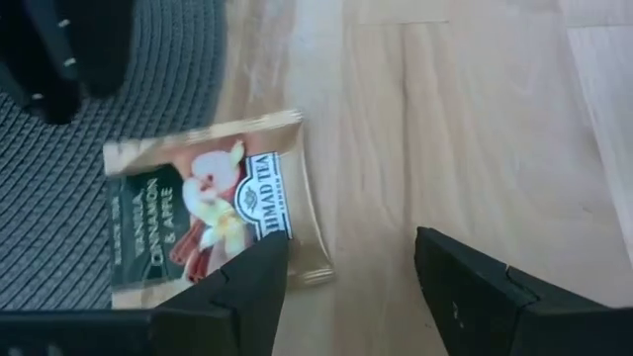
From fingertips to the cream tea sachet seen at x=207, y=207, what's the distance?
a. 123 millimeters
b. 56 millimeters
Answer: b.
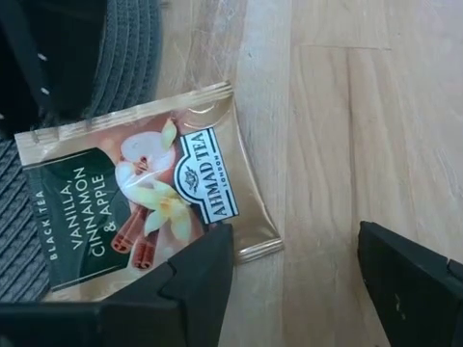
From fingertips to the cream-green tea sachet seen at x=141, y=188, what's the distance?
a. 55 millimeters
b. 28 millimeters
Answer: a.
